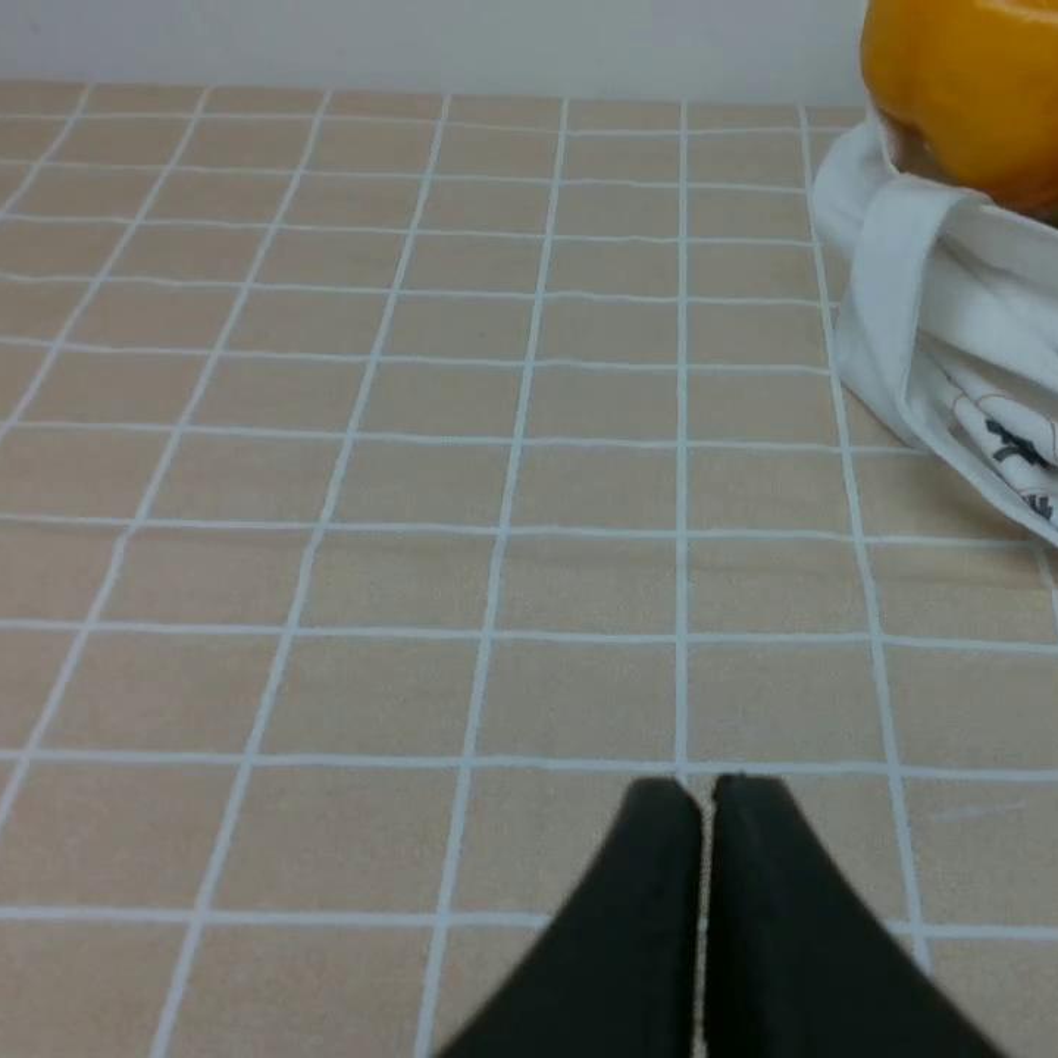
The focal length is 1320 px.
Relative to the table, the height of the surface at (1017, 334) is 5 centimeters.
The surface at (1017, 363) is 5 centimeters above the table.
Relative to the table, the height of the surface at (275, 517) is 0 centimeters.
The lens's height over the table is 23 centimeters.
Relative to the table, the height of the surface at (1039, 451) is 3 centimeters.
